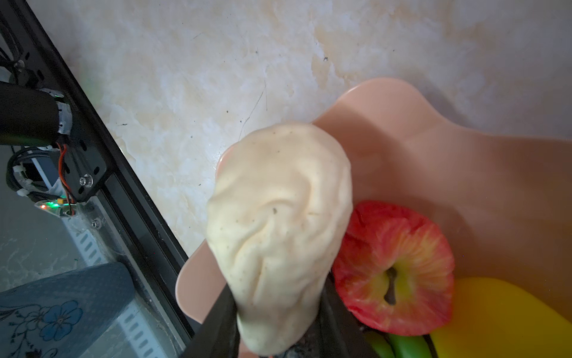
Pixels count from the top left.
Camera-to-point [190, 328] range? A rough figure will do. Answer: Roughly 22 cm
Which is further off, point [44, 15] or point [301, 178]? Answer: Point [44, 15]
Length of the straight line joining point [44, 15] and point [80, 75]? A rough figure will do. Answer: Roughly 10 cm
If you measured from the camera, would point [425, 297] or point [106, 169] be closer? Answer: Point [425, 297]
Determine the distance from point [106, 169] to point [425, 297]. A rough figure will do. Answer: Roughly 31 cm
